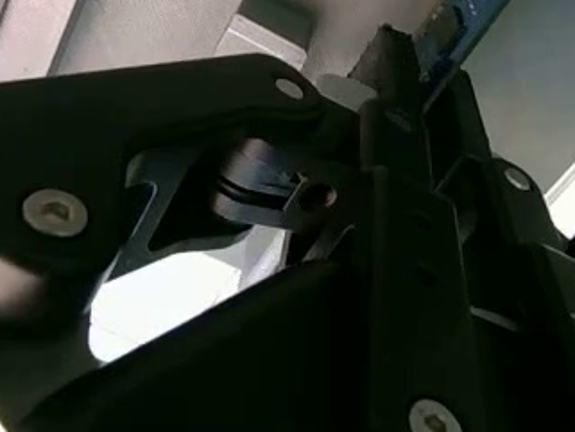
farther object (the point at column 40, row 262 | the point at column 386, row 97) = point at column 386, row 97
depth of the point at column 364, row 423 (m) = 0.067
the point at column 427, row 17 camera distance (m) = 0.150
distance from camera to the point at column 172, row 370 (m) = 0.070
